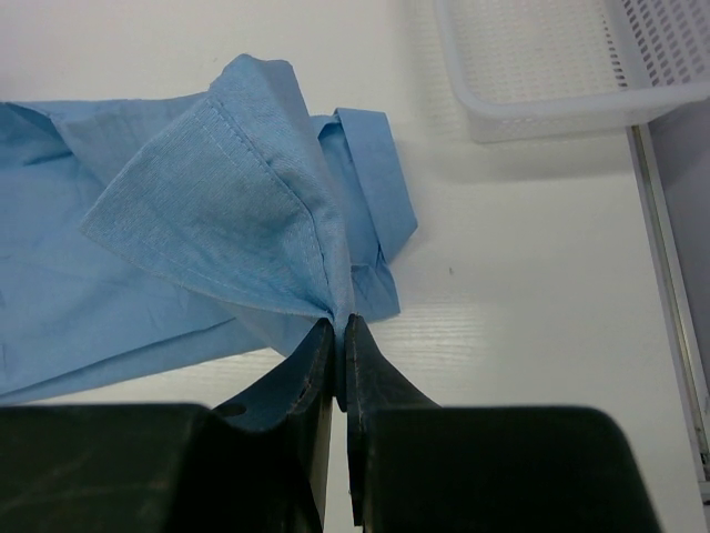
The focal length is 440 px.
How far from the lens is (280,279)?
14.4cm

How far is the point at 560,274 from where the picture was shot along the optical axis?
417mm

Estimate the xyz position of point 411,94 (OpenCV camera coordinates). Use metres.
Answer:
(0.059, -0.191, 0.478)

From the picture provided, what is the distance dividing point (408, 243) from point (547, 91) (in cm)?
23.0

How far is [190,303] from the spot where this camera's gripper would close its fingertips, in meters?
0.302

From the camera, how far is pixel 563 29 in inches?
19.28

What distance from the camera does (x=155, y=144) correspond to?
12.2 cm

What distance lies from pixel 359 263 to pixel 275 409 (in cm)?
33.4

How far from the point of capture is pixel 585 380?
0.390 metres

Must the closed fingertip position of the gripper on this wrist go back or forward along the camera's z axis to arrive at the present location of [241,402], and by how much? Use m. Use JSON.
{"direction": "back", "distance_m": 0.071}

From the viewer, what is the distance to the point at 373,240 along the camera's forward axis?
414 millimetres

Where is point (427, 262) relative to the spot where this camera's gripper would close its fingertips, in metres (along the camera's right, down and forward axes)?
(0.073, -0.026, 0.276)

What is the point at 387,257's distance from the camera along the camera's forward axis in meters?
0.410

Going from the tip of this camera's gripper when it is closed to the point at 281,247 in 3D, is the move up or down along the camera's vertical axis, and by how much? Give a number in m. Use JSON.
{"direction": "up", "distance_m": 0.026}

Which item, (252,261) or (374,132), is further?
(374,132)

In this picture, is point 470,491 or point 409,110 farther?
point 409,110

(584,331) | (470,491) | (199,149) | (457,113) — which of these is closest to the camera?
(470,491)

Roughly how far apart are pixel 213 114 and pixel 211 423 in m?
0.110

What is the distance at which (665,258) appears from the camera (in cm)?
42.7

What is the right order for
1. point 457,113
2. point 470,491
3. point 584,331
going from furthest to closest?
point 457,113
point 584,331
point 470,491

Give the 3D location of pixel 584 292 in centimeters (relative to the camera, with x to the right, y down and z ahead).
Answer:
(21.5, 2.2, 41.2)

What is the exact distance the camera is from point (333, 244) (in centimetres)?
13.6

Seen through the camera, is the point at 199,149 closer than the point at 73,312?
Yes

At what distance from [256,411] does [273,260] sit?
77mm

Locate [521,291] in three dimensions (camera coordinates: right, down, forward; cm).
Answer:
(15.6, 2.1, 41.5)

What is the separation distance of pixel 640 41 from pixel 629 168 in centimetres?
13.8

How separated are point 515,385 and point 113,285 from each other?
0.388 meters
